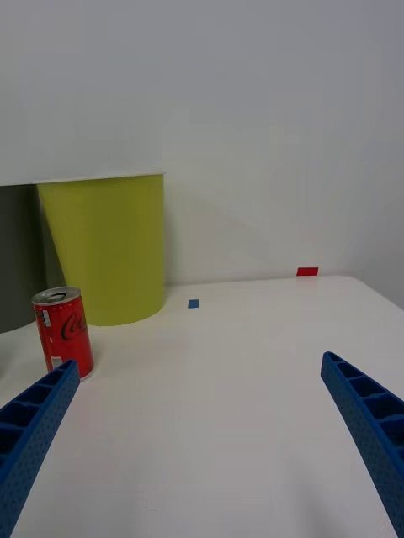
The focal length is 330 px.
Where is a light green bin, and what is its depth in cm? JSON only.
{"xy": [104, 247], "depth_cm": 48.3}
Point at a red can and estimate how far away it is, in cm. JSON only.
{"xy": [61, 330], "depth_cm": 36.1}
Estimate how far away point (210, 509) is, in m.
0.237
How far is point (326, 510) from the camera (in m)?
0.232
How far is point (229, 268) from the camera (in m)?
0.691
